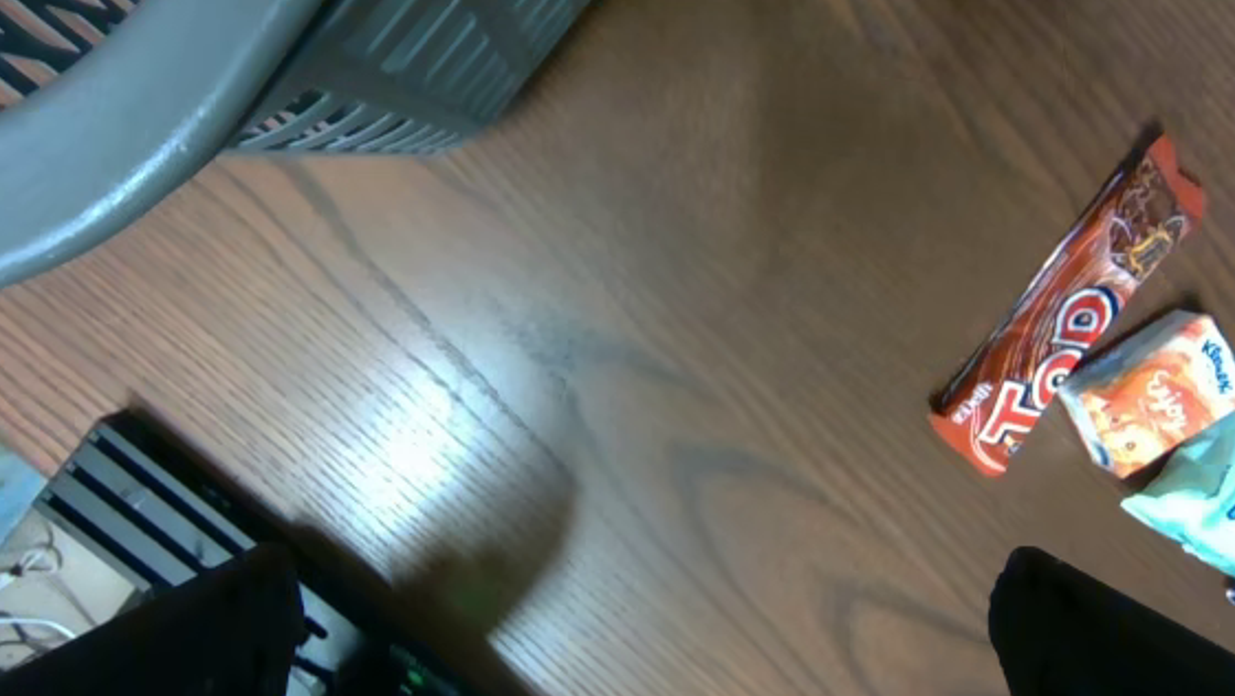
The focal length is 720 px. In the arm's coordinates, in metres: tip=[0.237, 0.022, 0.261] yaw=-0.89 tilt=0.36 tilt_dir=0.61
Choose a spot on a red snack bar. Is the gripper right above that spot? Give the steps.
Red snack bar: pixel (1145, 212)
Going straight down, the gripper lands at: (626, 346)
Error right in the image: about 0.244 m
Error up in the image: about 0.069 m
Image right, in the arm's axes = (cos(yaw), sin(yaw)) = (cos(-0.89), sin(-0.89)) = (0.629, -0.777)
Image up, in the arm's axes = (-sin(yaw), cos(yaw)) = (0.777, 0.629)
Move = error right * image right + error up * image up = 0.244 * (0.629, -0.777) + 0.069 * (0.777, 0.629) = (0.207, -0.146) m
Target = tip + move = (0.237, 0.022) + (0.207, -0.146) = (0.444, -0.124) m
Distance to move = sqrt(0.207^2 + (-0.146)^2) = 0.253 m
Lined up (within 0.02 m)? 0.253 >= 0.02, so no
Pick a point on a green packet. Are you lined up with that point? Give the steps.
Green packet: pixel (1222, 498)
Going straight down, the gripper lands at: (626, 346)
Error right in the image: about 0.284 m
Error up in the image: about -0.065 m
Image right, in the arm's axes = (cos(yaw), sin(yaw)) = (cos(-0.89), sin(-0.89)) = (0.629, -0.777)
Image up, in the arm's axes = (-sin(yaw), cos(yaw)) = (0.777, 0.629)
Move = error right * image right + error up * image up = 0.284 * (0.629, -0.777) + (-0.065) * (0.777, 0.629) = (0.128, -0.262) m
Target = tip + move = (0.237, 0.022) + (0.128, -0.262) = (0.365, -0.240) m
Distance to move = sqrt(0.128^2 + (-0.262)^2) = 0.292 m
Lined up (within 0.02 m)? 0.292 >= 0.02, so no
